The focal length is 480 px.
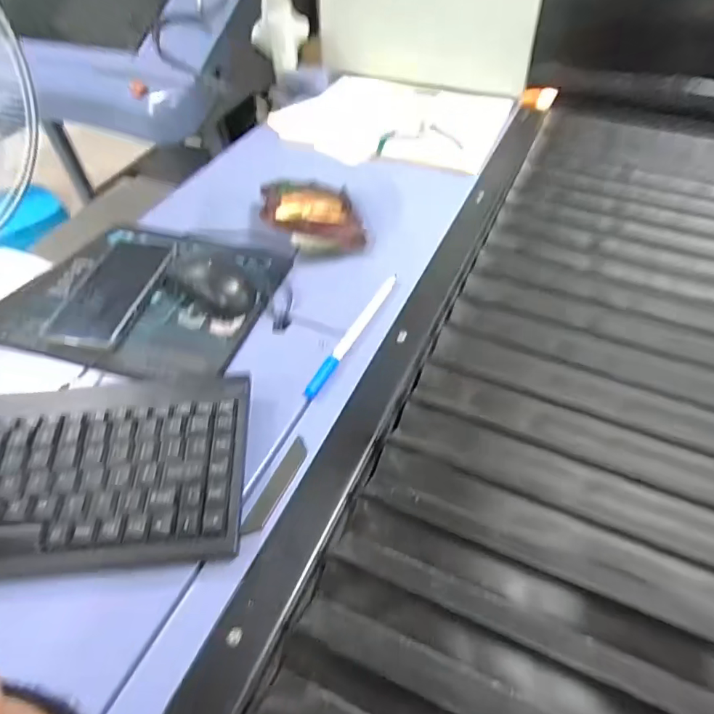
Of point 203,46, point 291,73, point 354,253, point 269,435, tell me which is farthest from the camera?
point 203,46

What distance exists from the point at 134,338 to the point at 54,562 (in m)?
0.212

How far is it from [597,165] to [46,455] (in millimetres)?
749

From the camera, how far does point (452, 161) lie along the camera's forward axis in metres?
0.667

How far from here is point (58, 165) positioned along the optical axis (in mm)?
1807

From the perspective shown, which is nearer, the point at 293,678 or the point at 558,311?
the point at 293,678

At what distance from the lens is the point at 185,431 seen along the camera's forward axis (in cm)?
36.2

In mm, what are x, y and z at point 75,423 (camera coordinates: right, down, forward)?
(-213, 50, 364)

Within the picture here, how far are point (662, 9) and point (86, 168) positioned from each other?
221.1 cm

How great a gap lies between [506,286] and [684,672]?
35.4 centimetres

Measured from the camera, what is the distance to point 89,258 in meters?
0.537

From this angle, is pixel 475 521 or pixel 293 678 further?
pixel 475 521

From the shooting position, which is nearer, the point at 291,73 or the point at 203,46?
the point at 291,73

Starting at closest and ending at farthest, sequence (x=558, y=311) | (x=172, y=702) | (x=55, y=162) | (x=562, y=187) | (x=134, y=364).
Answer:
(x=172, y=702), (x=134, y=364), (x=558, y=311), (x=562, y=187), (x=55, y=162)

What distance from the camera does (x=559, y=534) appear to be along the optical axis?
332 mm

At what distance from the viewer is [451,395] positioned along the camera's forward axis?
0.427m

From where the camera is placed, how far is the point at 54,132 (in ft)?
5.751

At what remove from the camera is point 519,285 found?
0.516 meters

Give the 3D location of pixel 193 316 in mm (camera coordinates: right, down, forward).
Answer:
(-163, -41, 479)

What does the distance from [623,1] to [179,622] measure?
2147mm

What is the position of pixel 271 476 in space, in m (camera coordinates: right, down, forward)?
(-0.065, 0.091, 0.361)

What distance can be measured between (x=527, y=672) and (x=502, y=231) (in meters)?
0.455

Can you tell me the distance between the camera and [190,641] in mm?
290
